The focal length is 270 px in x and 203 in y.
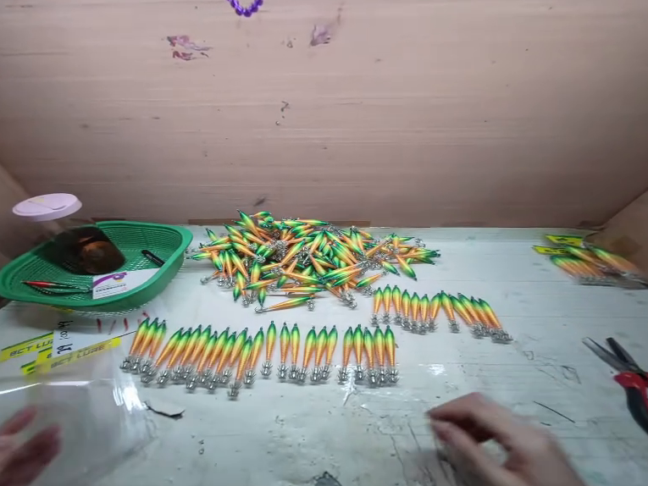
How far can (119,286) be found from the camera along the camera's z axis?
42.1 centimetres

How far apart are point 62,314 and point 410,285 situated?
0.625 m

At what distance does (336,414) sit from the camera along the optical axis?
1.004 ft

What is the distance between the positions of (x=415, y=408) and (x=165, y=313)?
405mm

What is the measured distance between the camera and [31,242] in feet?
1.458

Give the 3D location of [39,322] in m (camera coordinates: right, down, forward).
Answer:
(-0.474, 0.175, 0.369)

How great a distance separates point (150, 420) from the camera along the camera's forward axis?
0.272m

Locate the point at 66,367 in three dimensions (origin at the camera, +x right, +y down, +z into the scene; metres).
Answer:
(-0.359, 0.231, 0.307)

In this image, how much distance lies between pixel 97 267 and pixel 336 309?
0.481m

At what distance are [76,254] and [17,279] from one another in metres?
0.101

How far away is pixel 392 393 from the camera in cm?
33.7

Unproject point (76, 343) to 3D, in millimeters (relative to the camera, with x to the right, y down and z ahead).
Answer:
(-377, 204, 341)

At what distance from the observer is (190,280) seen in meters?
0.484

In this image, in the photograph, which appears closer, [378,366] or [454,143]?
[378,366]

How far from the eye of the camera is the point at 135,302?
1.258 ft

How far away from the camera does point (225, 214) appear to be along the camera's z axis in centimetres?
53.1

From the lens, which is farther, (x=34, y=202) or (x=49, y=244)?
(x=49, y=244)

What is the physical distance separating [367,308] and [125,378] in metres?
0.382

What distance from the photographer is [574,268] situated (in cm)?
62.3

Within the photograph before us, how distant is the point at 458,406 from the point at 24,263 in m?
0.690

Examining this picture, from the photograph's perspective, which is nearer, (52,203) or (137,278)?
(52,203)
